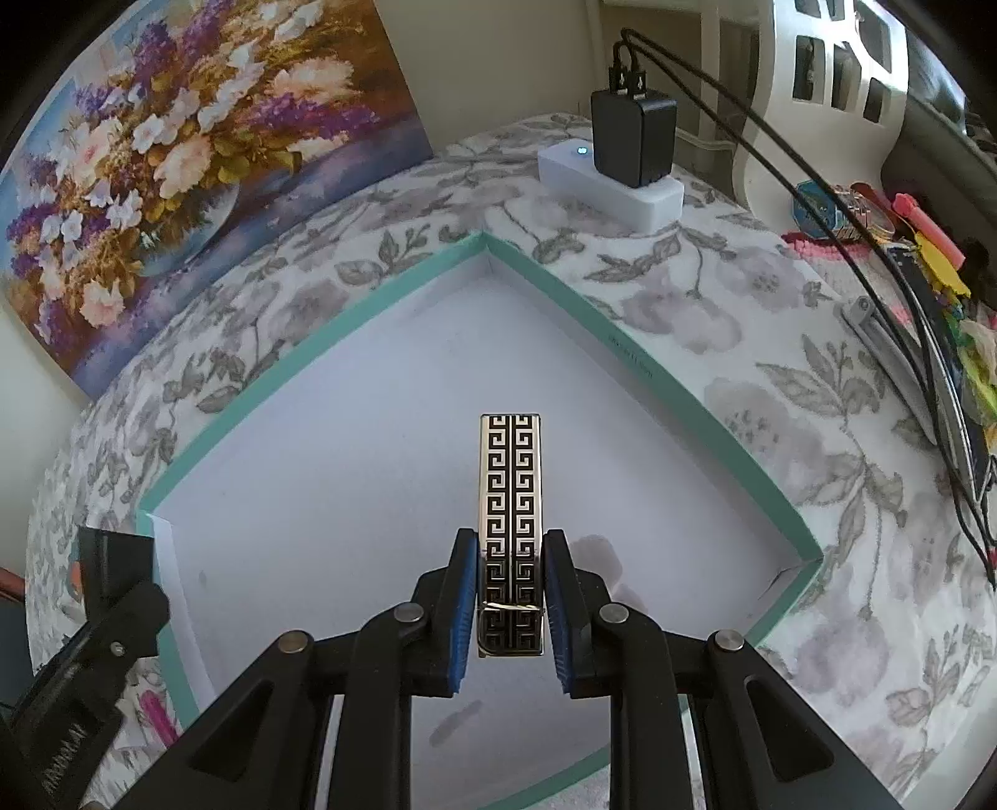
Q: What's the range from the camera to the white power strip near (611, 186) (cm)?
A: 20.9 centimetres.
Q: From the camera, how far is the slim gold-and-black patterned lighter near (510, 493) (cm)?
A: 11.9 centimetres.
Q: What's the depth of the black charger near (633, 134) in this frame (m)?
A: 0.164 metres.
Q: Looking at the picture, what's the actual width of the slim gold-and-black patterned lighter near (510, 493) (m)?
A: 0.019 metres.
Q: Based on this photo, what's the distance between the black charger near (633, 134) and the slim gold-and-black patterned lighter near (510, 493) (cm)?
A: 21.5 centimetres.
